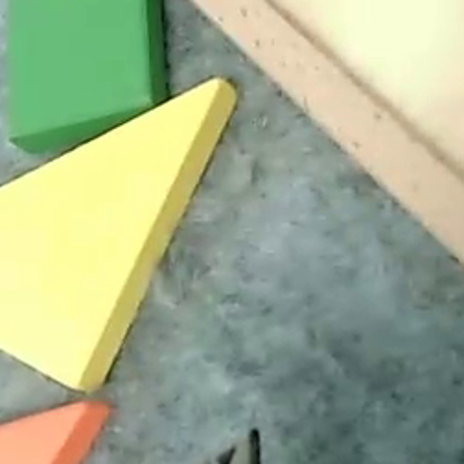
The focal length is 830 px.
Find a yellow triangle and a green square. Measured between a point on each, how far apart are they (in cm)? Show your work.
Yellow triangle: pixel (39, 266), depth ≈ 17.2 cm
Green square: pixel (85, 54), depth ≈ 17.8 cm
Difference across the image ≈ 4.6 cm
Depth difference = 17.8 - 17.2 = 0.6 cm
Total distance = √(difference across the image² + depth difference²) = √(4.6² + 0.6²) = 4.6 cm
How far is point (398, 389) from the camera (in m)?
0.153
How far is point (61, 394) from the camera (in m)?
0.176
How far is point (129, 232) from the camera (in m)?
0.167
